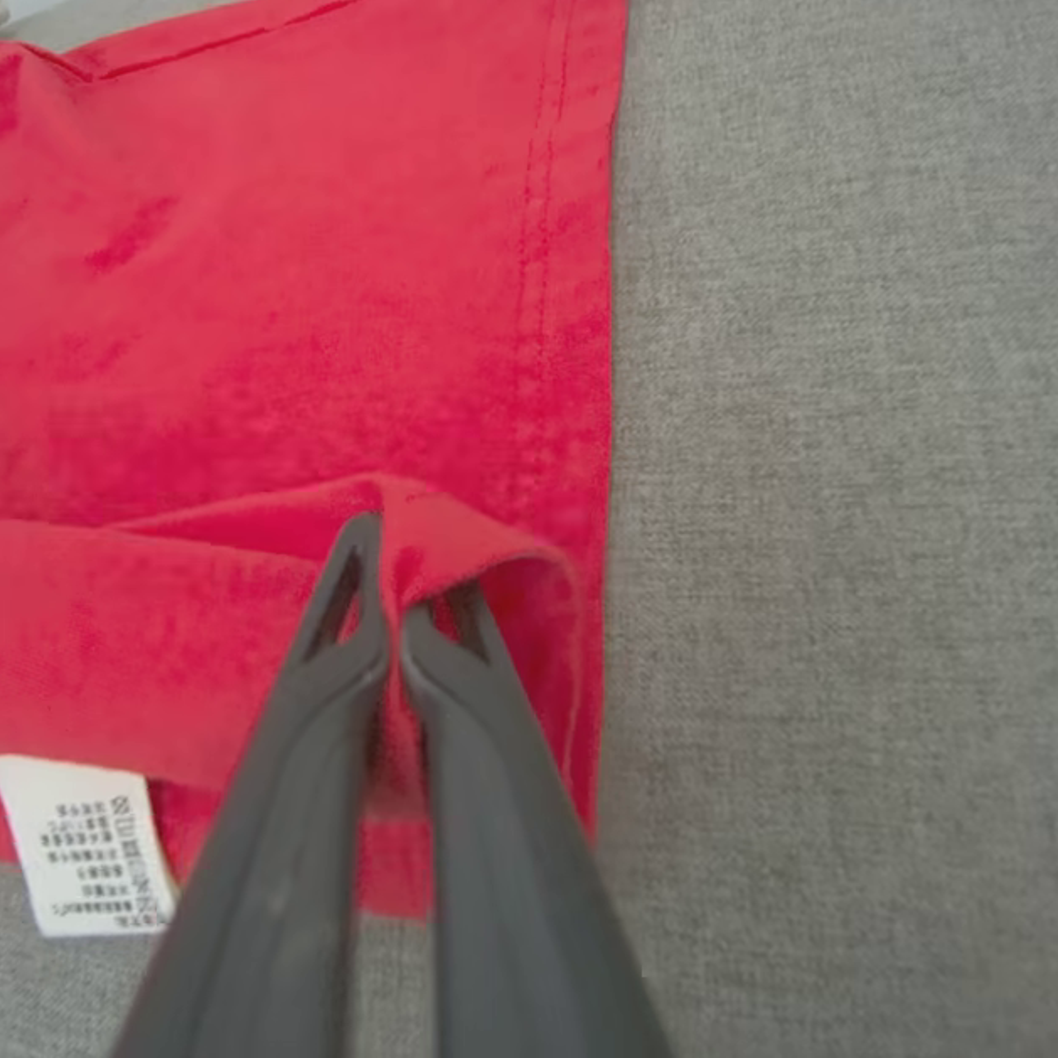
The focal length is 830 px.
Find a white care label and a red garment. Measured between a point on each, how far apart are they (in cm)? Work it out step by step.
White care label: at (78, 807), depth ~ 13.7 cm
Red garment: at (152, 302), depth ~ 19.2 cm
Difference in the image plane ~ 9.8 cm
Depth difference = 19.2 - 13.7 = 5.5 cm
Straight-line distance = sqrt(difference in the image plane**2 + depth difference**2) = sqrt(9.8**2 + 5.5**2) = 11.2 cm
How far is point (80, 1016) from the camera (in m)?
0.135
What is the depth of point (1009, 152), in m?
0.138
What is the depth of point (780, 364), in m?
0.135
